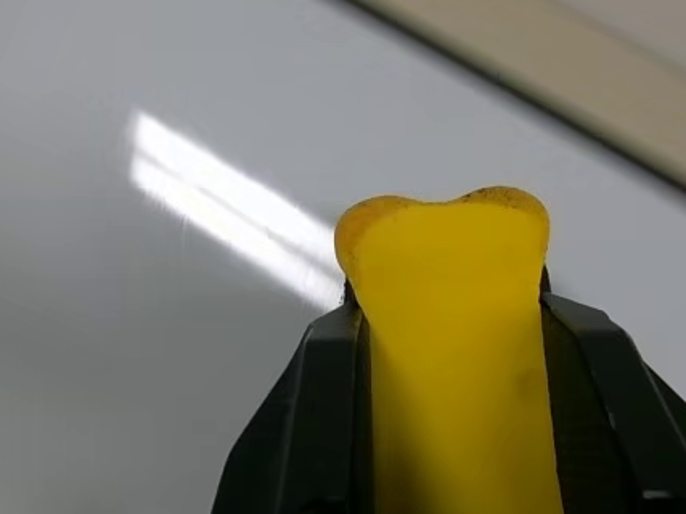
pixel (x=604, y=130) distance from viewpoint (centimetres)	15
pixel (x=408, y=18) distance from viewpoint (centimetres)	16
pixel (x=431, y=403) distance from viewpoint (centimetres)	9
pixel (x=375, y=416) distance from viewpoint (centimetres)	9
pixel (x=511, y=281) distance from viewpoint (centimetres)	9
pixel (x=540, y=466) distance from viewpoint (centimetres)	8
